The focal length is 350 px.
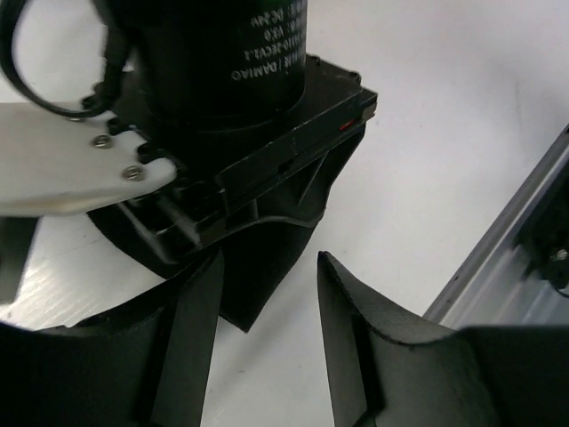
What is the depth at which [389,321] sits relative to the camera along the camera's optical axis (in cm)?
7.6

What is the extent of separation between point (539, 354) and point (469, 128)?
0.33 metres

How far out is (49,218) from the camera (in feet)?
0.59

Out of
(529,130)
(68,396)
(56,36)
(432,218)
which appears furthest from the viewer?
(529,130)

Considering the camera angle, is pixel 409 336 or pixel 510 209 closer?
pixel 409 336

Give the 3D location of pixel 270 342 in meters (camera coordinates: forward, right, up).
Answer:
(0.218, -0.008, -0.079)

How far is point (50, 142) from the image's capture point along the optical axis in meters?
0.10

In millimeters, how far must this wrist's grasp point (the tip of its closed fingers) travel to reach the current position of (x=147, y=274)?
86

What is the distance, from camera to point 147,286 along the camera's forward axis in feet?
0.64

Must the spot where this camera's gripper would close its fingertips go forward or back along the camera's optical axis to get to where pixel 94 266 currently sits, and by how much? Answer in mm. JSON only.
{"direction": "forward", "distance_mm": 36}

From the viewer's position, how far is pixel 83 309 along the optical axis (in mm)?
181

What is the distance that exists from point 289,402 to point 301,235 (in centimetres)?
10.6

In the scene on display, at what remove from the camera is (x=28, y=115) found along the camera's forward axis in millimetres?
102

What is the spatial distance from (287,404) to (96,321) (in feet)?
0.59

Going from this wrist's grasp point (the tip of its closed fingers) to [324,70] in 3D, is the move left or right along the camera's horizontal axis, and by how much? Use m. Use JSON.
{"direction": "right", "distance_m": 0.022}

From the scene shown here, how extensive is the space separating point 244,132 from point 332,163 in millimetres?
76

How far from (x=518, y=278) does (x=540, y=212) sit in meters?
0.07

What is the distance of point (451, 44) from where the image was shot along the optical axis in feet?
1.03

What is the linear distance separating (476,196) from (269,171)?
0.26 m

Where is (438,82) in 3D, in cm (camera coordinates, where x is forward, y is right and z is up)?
(30.3, 13.7, 11.7)

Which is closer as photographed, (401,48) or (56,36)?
(56,36)

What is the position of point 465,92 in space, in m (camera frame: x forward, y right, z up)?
(0.315, 0.167, 0.113)

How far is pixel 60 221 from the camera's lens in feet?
0.60

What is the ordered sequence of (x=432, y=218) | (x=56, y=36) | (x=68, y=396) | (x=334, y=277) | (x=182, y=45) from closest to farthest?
1. (x=68, y=396)
2. (x=182, y=45)
3. (x=334, y=277)
4. (x=56, y=36)
5. (x=432, y=218)

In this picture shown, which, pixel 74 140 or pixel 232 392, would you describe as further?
pixel 232 392

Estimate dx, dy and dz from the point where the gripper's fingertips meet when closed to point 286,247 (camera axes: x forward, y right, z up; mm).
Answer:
(59, 8, -1)

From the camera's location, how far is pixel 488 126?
0.32 metres
